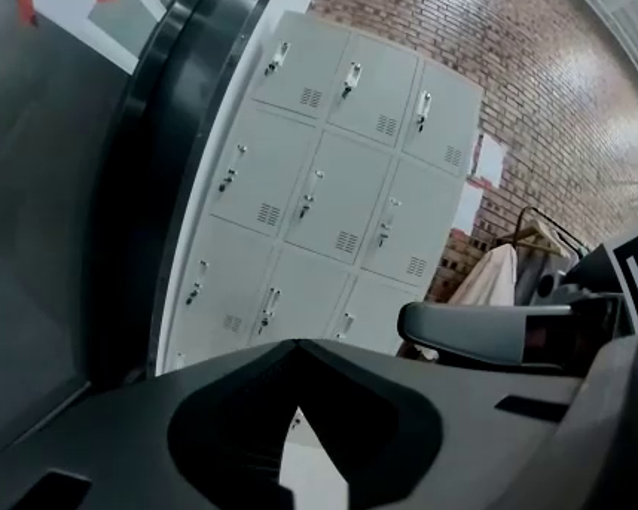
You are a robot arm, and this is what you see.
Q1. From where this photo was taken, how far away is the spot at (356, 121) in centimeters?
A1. 72.1 cm.

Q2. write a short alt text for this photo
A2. a tilted wrist-camera view of grey metal lockers against a brick wall, with clothes hanging on a rack to the right.

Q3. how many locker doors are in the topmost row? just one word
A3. three

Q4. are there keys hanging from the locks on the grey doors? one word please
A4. yes

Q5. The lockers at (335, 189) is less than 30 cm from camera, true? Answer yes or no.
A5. No.

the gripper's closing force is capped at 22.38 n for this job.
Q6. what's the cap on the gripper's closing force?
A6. the closing force is capped at 22.38 n.

